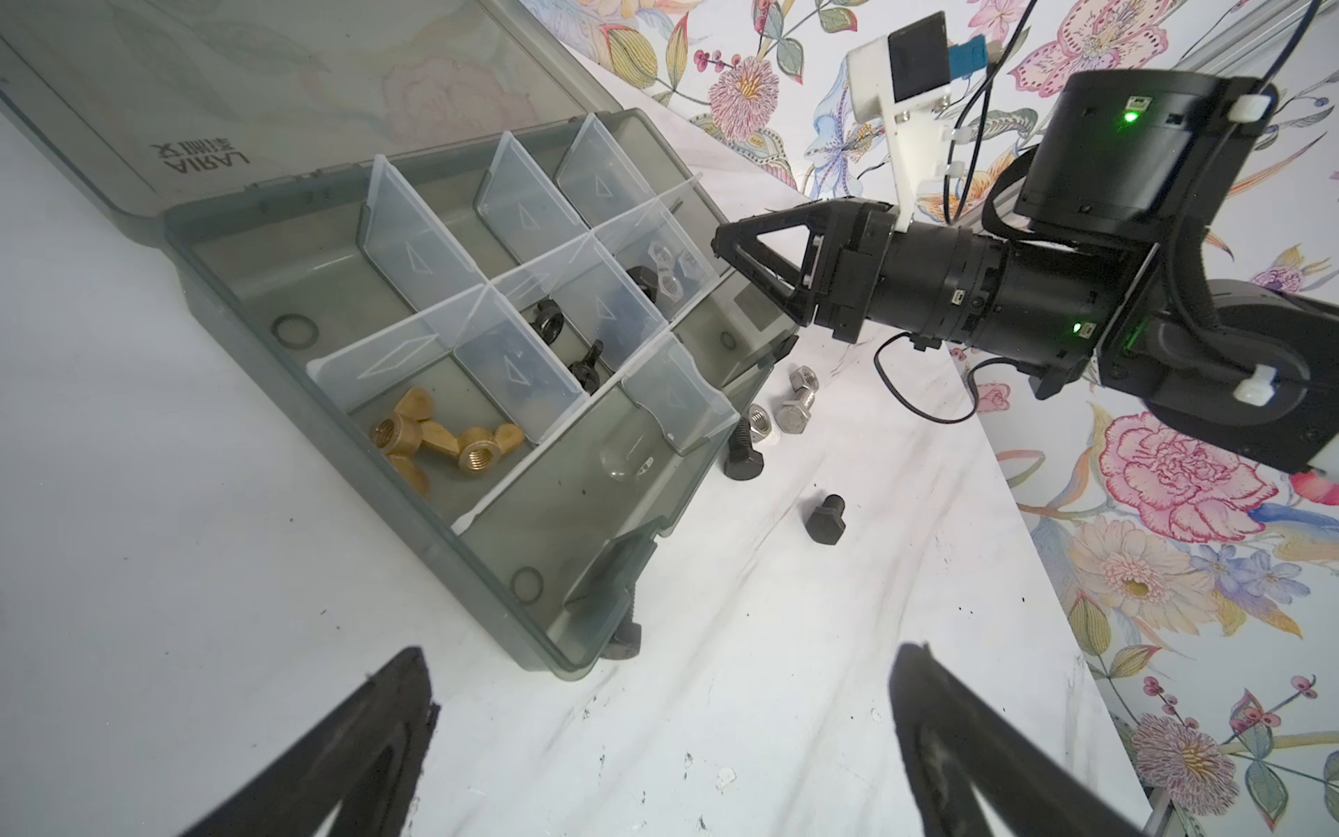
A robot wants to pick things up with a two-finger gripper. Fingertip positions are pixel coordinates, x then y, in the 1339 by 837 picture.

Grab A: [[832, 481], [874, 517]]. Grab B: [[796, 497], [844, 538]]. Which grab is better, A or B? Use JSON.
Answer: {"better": "B", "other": "misses"}

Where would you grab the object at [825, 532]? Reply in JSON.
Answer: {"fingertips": [[818, 570], [838, 481]]}

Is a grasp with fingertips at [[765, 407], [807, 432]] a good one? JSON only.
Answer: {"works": true}

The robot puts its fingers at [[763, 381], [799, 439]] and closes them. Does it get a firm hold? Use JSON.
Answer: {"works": false, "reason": "blocked"}

